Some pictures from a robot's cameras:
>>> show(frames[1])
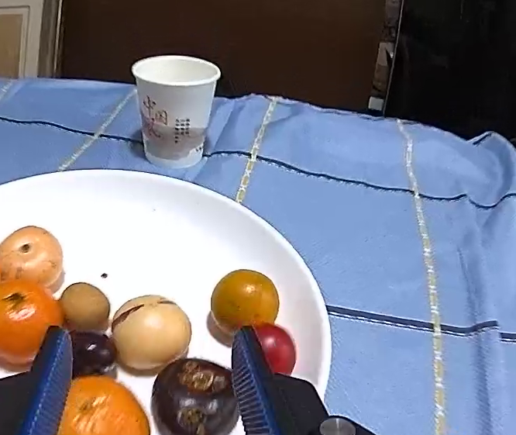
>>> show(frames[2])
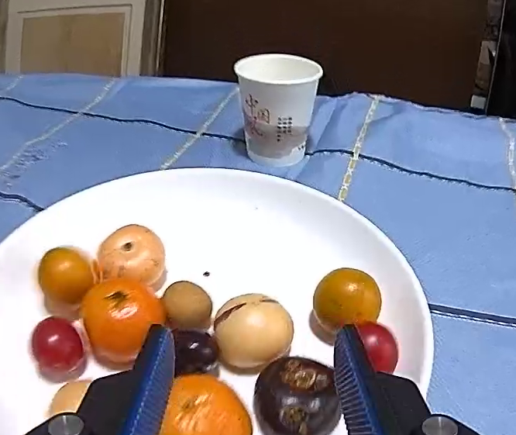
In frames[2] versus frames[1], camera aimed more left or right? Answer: left
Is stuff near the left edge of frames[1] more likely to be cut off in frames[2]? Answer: no
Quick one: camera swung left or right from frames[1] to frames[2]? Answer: left
